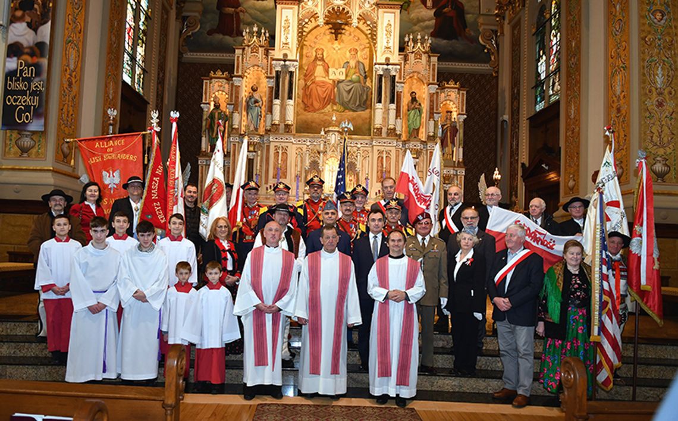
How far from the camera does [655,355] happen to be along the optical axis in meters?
6.79

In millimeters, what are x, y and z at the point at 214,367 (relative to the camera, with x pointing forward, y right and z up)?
(5691, -1207, -1525)

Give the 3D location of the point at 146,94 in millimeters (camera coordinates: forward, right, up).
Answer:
(15422, -5073, 3066)

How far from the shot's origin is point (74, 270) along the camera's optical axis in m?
5.66

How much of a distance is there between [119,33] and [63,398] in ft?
34.5

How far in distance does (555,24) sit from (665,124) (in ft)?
18.7

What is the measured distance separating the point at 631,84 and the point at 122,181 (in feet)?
25.3

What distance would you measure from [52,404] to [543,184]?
39.7 ft

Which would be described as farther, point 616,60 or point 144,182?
point 616,60

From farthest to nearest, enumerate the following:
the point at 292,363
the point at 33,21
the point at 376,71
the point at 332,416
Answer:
the point at 376,71 → the point at 33,21 → the point at 292,363 → the point at 332,416

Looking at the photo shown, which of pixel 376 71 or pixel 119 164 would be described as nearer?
pixel 119 164

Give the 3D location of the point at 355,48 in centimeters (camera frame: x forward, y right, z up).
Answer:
(1577, 46, 437)

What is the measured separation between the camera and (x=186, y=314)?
5.73 metres

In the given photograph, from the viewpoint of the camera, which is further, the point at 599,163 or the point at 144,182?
the point at 599,163

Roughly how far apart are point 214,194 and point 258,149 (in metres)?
7.88

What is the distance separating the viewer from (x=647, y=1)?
918cm

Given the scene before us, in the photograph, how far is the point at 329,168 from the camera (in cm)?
1466

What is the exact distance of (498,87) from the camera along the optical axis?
1738 cm

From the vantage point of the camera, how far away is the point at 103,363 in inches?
225

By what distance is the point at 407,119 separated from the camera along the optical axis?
1527cm

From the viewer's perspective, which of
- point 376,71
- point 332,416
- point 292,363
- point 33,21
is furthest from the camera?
point 376,71

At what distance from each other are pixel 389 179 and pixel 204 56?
11.9 m

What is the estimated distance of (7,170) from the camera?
909cm
